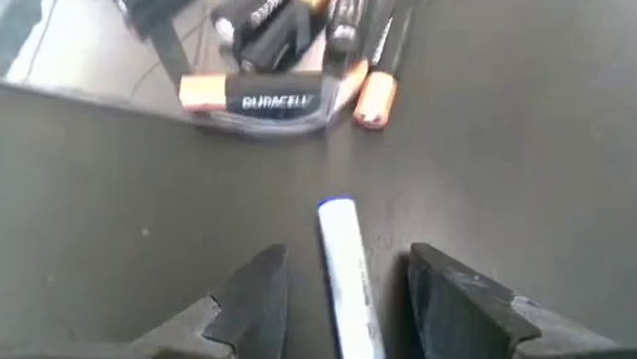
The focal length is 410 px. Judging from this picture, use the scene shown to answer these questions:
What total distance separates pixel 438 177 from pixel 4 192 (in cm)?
14.3

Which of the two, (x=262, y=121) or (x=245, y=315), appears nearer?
(x=245, y=315)

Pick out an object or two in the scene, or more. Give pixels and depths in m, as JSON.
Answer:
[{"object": "loose white battery", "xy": [349, 284], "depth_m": 0.113}]

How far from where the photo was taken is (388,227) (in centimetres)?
12.9

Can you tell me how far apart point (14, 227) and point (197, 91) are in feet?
0.238

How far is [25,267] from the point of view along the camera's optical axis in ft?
0.389

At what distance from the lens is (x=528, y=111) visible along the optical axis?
147 mm

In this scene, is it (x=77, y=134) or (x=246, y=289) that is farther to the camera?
(x=77, y=134)

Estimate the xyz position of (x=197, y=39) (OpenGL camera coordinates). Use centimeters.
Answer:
(-4.5, 5.1, -14.9)

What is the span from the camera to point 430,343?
0.093 metres

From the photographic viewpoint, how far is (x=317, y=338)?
11.4 centimetres

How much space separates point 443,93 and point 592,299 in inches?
3.18

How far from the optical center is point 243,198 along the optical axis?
0.131m

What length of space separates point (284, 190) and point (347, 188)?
2.1cm

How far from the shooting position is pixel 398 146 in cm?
14.1

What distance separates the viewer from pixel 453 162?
13.9 centimetres

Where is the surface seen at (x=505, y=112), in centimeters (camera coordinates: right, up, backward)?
(6.6, 2.4, -14.7)

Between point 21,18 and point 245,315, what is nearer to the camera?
point 245,315
